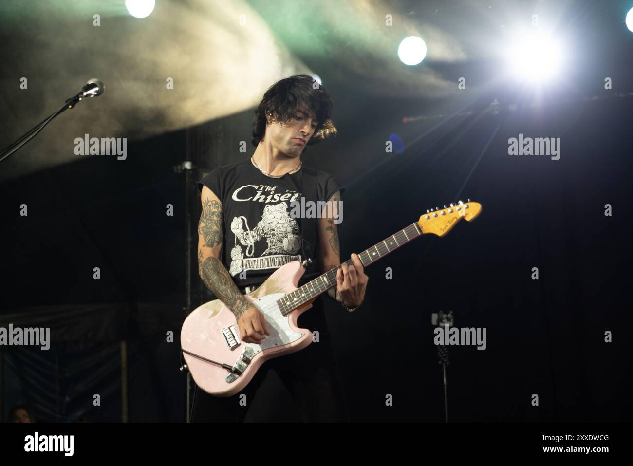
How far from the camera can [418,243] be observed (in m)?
5.60

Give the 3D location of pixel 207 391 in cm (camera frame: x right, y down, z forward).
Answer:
(-56, 82, 310)

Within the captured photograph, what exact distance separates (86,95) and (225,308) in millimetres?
1389

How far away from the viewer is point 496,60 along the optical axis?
203 inches

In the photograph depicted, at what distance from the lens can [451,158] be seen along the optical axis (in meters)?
5.49

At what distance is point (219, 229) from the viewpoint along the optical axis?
11.2 feet

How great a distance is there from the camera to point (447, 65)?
207 inches

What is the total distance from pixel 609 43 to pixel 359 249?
269 centimetres

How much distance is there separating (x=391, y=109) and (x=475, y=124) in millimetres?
768

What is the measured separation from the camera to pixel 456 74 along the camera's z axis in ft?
17.4

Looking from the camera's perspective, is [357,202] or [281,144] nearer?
[281,144]

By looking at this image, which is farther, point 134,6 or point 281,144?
point 134,6

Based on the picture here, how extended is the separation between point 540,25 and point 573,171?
48.3 inches

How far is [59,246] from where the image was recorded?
5188 mm

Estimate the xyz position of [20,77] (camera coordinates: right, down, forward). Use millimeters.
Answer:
(-2472, -1296, 5016)

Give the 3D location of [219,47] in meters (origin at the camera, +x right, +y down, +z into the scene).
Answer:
(-0.81, -1.56, 5.05)

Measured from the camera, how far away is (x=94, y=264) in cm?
527

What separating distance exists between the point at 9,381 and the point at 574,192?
4940 millimetres

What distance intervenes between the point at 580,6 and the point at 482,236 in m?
2.04

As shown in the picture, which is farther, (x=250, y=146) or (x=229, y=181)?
(x=250, y=146)

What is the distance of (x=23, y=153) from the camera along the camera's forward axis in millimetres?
5105
